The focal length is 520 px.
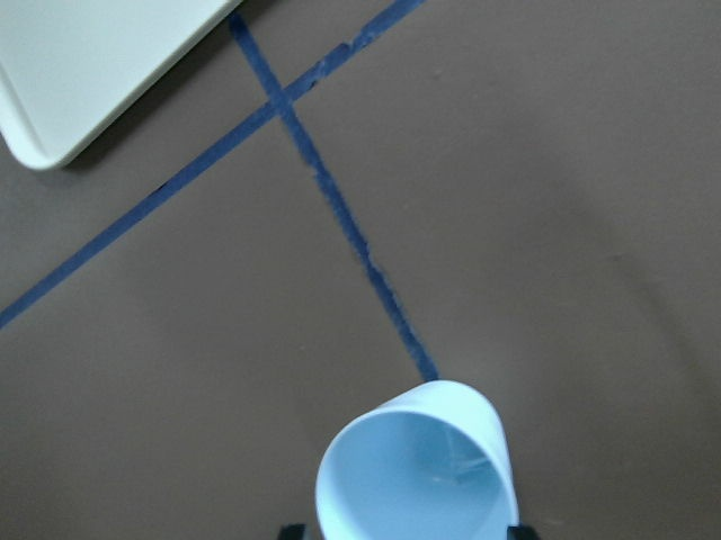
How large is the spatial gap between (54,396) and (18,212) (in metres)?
0.131

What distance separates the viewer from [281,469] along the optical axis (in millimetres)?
304

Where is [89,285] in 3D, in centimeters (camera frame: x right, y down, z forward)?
(-18.0, 1.1, 34.4)

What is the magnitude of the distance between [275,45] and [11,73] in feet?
0.665

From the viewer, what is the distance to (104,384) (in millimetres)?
344

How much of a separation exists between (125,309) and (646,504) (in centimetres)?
31.2

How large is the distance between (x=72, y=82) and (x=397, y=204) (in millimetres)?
234

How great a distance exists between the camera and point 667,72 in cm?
23.4

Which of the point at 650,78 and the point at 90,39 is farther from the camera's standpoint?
the point at 90,39

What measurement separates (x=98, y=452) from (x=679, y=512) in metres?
0.341

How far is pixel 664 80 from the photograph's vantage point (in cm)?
23.4

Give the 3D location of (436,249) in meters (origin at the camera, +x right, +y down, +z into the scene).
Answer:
(0.039, -0.010, 0.270)

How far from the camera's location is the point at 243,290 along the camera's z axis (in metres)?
0.307

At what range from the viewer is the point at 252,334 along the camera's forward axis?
0.307 m

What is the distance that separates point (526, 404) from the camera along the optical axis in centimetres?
25.9

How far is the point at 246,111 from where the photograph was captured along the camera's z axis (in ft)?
0.991

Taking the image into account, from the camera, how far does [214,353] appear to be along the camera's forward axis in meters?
0.316

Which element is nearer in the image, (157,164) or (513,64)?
(513,64)

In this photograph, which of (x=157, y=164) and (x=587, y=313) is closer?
(x=587, y=313)

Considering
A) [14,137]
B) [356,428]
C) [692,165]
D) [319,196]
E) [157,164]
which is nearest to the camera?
[356,428]

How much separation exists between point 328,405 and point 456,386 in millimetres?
77

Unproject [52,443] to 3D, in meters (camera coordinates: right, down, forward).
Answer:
(-0.215, 0.122, 0.361)

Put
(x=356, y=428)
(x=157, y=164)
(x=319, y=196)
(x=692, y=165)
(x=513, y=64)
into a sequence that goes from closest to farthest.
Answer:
(x=356, y=428), (x=692, y=165), (x=513, y=64), (x=319, y=196), (x=157, y=164)
